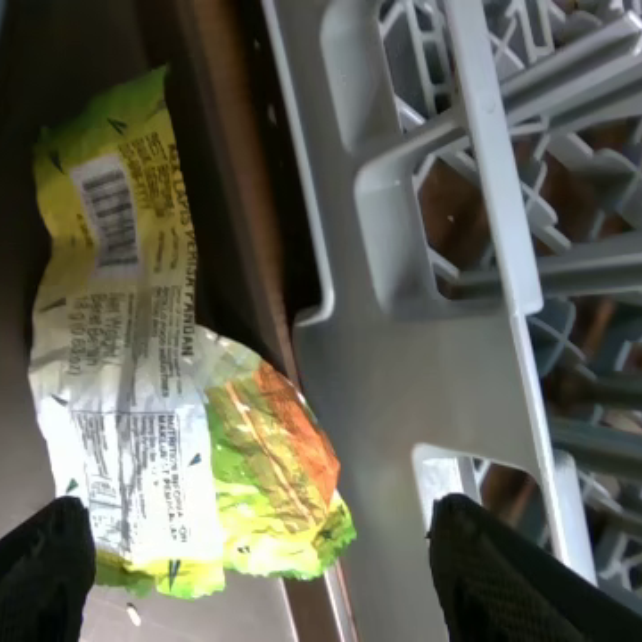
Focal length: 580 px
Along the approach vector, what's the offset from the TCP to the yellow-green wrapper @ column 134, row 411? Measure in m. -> 0.048
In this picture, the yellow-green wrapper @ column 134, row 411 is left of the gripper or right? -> left
